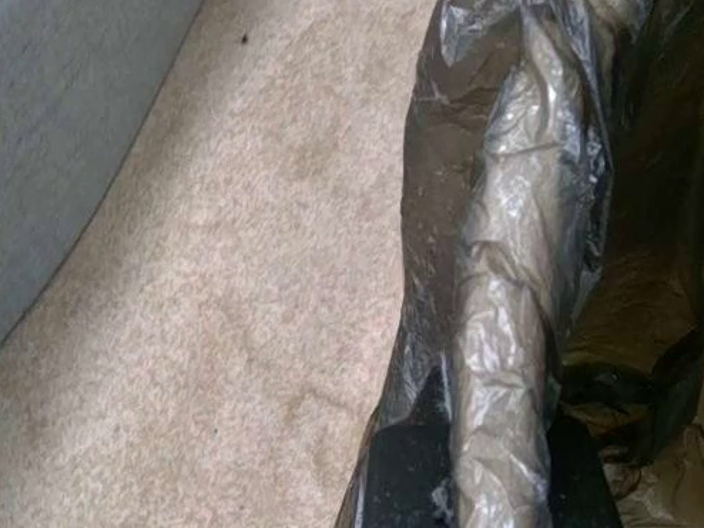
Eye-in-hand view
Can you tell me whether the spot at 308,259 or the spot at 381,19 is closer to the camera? The spot at 308,259.
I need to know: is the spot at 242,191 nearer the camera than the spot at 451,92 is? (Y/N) N.
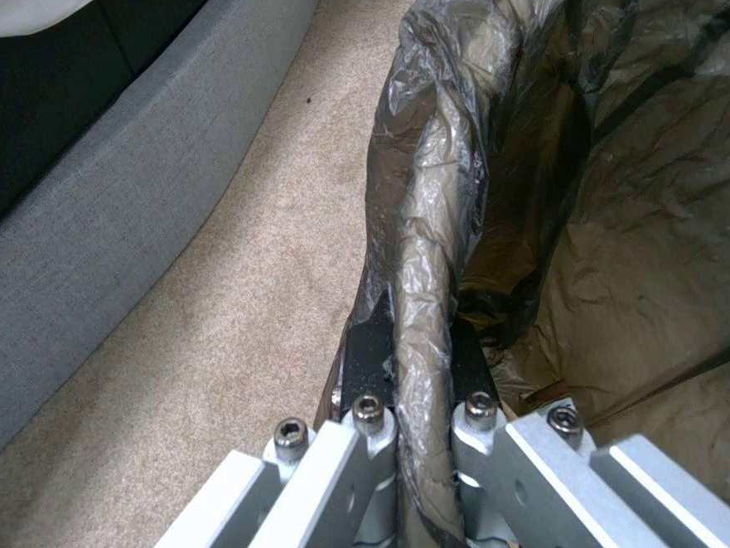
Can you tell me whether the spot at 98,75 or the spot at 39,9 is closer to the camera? The spot at 39,9.
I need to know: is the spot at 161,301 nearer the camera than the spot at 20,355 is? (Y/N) N.
